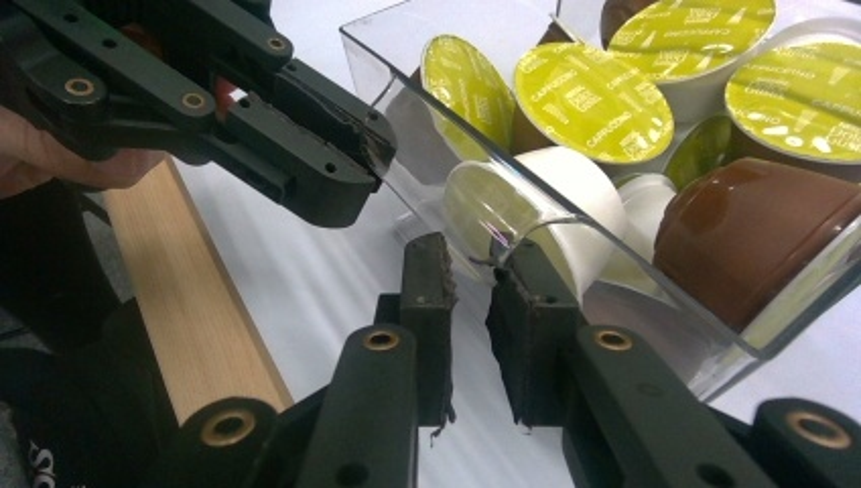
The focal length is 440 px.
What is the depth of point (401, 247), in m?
0.214
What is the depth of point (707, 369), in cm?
7.1
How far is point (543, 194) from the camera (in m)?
0.085
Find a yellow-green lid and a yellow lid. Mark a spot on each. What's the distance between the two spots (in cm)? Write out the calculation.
Yellow-green lid: at (589, 102), depth ~ 13.6 cm
Yellow lid: at (685, 35), depth ~ 15.8 cm
Difference across the image ~ 5.3 cm
Depth difference = 15.8 - 13.6 = 2.2 cm
Distance = sqrt(difference across the image**2 + depth difference**2) = sqrt(5.3**2 + 2.2**2) = 5.7 cm
